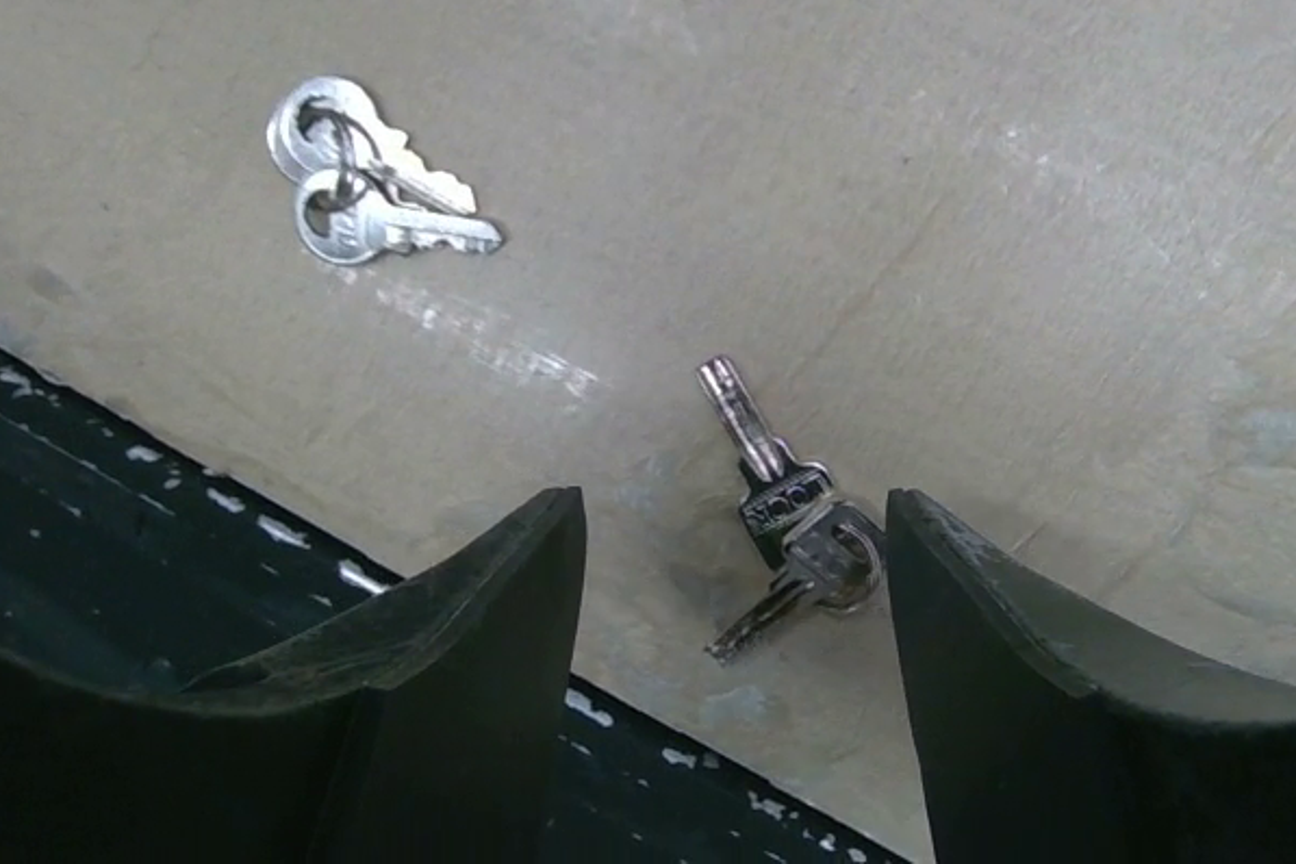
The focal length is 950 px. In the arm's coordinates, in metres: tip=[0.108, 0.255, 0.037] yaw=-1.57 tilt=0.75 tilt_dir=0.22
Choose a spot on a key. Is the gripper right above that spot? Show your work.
Key: pixel (352, 229)
Where the gripper would land: (762, 487)
Offset right in the picture ≈ -0.078 m
Offset up in the picture ≈ 0.048 m
Picture right, in the arm's axes = (cos(yaw), sin(yaw)) = (cos(-1.57), sin(-1.57)) = (0.001, -1.000)
Picture up, in the arm's axes = (-sin(yaw), cos(yaw)) = (1.000, 0.001)
Move = offset right × picture right + offset up × picture up = -0.078 × (0.001, -1.000) + 0.048 × (1.000, 0.001) = (0.048, 0.078) m
Goal = tip + move = (0.108, 0.255) + (0.048, 0.078) = (0.156, 0.333) m
Length of the move = √(0.048² + 0.078²) = 0.092 m
Lined up (within 0.02 m)? 0.092 ≥ 0.02, so no
